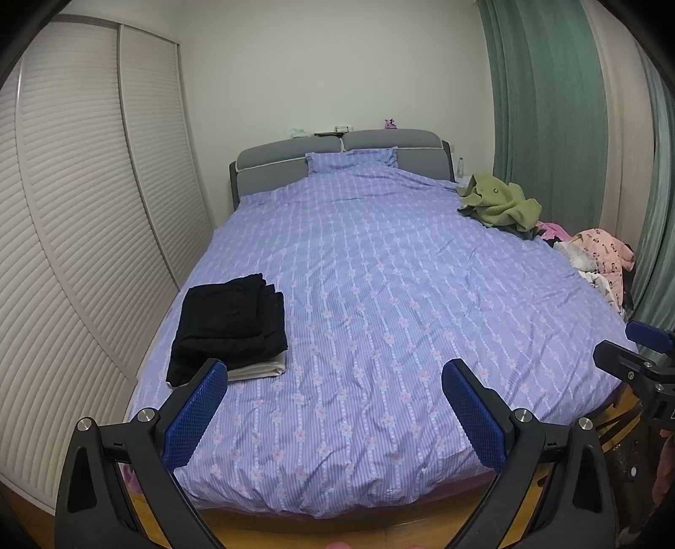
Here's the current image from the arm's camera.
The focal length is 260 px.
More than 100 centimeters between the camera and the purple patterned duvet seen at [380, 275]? no
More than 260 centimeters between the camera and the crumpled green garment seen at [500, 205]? no
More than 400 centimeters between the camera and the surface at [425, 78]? no
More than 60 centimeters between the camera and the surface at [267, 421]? no
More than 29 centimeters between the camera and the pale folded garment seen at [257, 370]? yes
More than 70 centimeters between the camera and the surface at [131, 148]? yes
